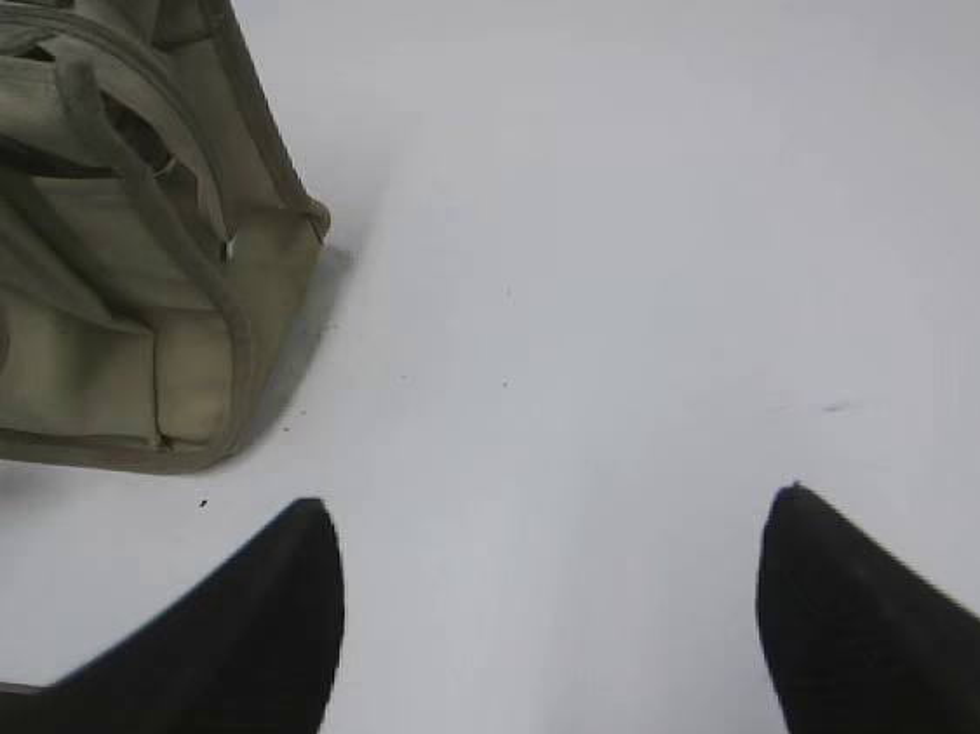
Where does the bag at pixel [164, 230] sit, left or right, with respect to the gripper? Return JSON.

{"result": "left"}

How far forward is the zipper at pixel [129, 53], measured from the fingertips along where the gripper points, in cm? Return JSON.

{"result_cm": 20.5}

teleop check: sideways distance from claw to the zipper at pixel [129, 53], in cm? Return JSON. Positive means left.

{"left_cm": 13.4}

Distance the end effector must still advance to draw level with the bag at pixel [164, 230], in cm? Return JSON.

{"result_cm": 19.9}

